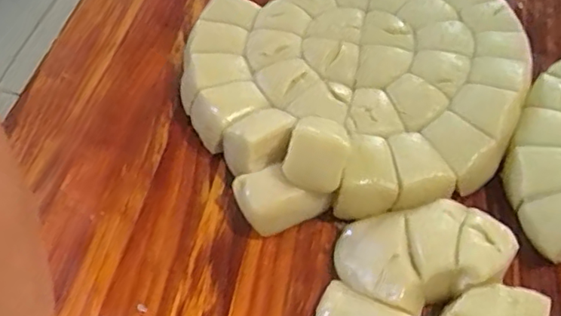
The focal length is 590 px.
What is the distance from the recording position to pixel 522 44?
1.827 ft

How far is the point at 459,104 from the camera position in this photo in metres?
0.508

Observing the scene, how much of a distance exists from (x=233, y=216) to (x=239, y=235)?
0.067 feet

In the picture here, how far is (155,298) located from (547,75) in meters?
0.399

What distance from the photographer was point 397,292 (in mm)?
421

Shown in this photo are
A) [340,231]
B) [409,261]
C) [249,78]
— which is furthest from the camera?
[249,78]

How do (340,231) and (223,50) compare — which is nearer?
(340,231)

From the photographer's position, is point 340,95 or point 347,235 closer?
point 347,235

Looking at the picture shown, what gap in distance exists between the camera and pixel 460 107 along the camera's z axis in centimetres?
50.5

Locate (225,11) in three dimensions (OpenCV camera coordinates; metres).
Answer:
(-0.055, -0.147, 0.590)

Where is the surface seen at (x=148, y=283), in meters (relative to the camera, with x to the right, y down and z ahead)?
(-0.102, 0.097, 0.458)

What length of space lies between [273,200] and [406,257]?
11.1cm

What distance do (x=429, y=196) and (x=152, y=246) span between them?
22.6cm

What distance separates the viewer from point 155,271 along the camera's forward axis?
1.521ft

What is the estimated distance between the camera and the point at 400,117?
19.84 inches

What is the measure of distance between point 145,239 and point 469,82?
1.032 ft

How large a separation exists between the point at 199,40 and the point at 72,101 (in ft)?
0.448

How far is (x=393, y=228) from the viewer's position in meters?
0.453

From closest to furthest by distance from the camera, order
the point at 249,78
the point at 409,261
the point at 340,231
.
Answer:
the point at 409,261
the point at 340,231
the point at 249,78

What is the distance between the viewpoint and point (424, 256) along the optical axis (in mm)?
429

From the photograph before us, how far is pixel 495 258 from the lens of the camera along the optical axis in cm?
42.3

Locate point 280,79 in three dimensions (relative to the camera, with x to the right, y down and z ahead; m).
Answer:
(0.000, -0.071, 0.528)

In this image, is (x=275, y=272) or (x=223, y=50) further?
(x=223, y=50)
